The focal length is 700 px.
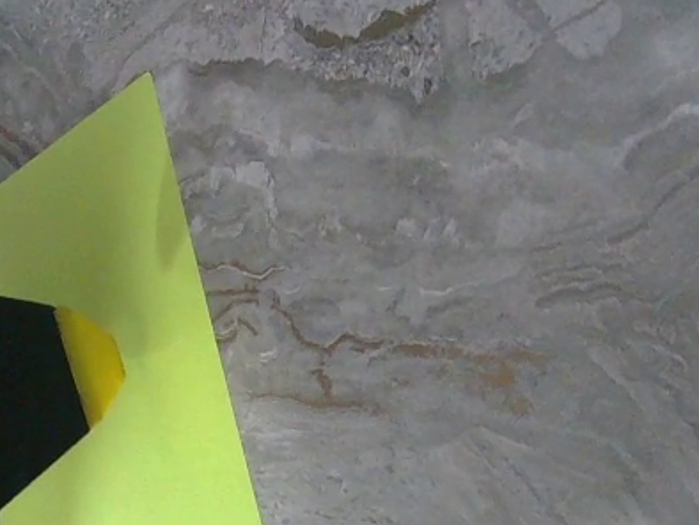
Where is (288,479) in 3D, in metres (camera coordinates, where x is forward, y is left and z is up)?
(0.191, 0.017, -0.061)

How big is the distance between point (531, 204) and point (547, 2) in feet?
0.123

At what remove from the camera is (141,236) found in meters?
0.224

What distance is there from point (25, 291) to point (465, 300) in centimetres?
20.1

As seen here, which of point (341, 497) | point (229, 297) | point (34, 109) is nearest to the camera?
point (341, 497)

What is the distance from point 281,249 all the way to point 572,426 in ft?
0.284

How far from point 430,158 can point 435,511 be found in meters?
0.082

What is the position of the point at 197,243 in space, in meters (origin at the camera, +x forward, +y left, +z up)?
(0.206, 0.045, 0.005)

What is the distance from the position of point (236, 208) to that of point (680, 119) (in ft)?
0.377

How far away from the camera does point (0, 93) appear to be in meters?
0.272

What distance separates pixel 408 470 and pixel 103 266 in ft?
0.438

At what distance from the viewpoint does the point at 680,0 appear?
0.391 feet

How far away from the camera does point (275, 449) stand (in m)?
0.193

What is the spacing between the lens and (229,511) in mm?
209

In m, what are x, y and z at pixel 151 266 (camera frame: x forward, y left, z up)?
(0.222, 0.063, -0.002)

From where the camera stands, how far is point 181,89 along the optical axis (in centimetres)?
20.4

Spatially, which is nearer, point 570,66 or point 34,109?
point 570,66

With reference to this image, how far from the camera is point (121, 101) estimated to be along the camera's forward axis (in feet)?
0.732

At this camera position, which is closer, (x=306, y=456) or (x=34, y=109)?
(x=306, y=456)

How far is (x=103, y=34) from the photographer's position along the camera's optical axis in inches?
8.89

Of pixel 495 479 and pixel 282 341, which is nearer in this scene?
pixel 495 479

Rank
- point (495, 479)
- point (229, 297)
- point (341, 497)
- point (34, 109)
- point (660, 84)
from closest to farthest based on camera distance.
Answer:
point (660, 84), point (495, 479), point (341, 497), point (229, 297), point (34, 109)

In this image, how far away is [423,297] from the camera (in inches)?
6.18
